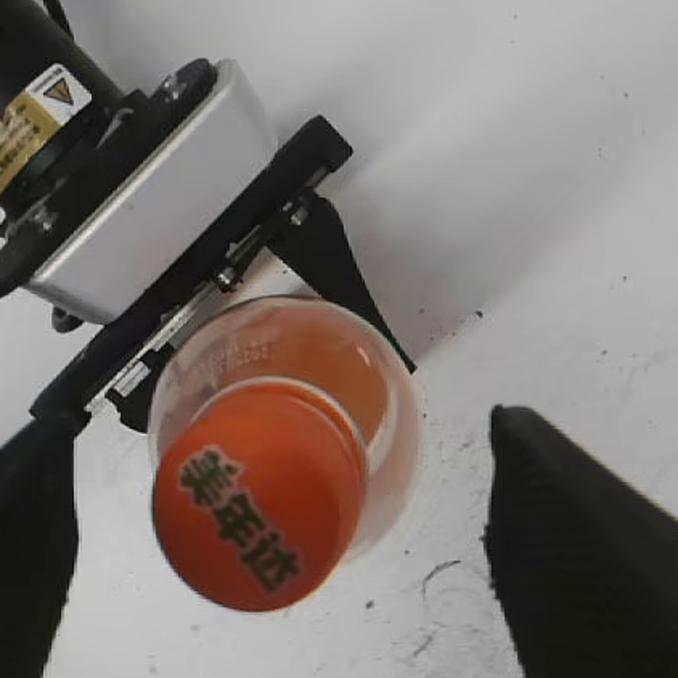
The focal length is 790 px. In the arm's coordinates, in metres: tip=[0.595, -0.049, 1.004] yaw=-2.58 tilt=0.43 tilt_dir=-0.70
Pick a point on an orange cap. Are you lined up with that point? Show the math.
Orange cap: at (261, 484)
Where the gripper would land: (283, 475)
Offset right in the image ≈ -0.002 m
Offset up in the image ≈ 0.000 m
Image right, in the arm's axes = (cos(yaw), sin(yaw)) = (cos(-2.58), sin(-2.58)) = (-0.846, -0.533)
Image up, in the arm's axes = (-sin(yaw), cos(yaw)) = (0.533, -0.846)
Move = offset right × image right + offset up × image up = -0.002 × (-0.846, -0.533) + 0.000 × (0.533, -0.846) = (0.002, 0.001) m
Goal = tip + move = (0.595, -0.049) + (0.002, 0.001) = (0.597, -0.048) m
Distance to move = √(0.002² + 0.001²) = 0.002 m
Lined up (within 0.02 m)? 0.002 < 0.02, so yes
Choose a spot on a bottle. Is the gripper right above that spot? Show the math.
Bottle: at (285, 420)
Where the gripper would land: (283, 475)
Offset right in the image ≈ 0.001 m
Offset up in the image ≈ 0.010 m
Image right, in the arm's axes = (cos(yaw), sin(yaw)) = (cos(-2.58), sin(-2.58)) = (-0.846, -0.533)
Image up, in the arm's axes = (-sin(yaw), cos(yaw)) = (0.533, -0.846)
Move = offset right × image right + offset up × image up = 0.001 × (-0.846, -0.533) + 0.010 × (0.533, -0.846) = (0.004, -0.009) m
Goal = tip + move = (0.595, -0.049) + (0.004, -0.009) = (0.599, -0.058) m
Distance to move = √(0.004² + (-0.009)²) = 0.010 m
Lined up (within 0.02 m)? 0.010 < 0.02, so yes
